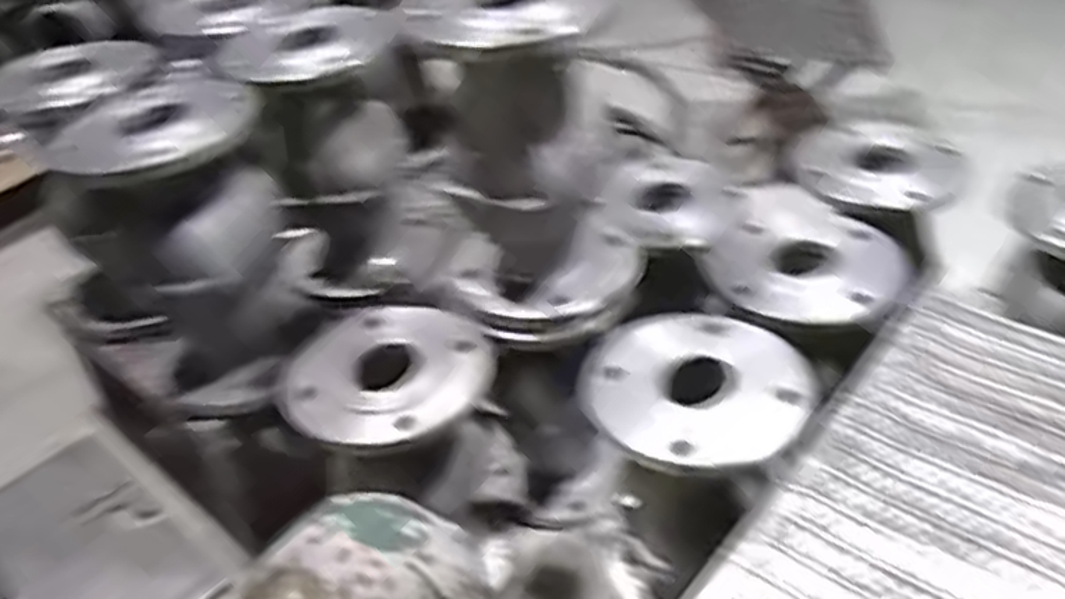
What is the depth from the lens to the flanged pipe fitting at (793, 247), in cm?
90.0
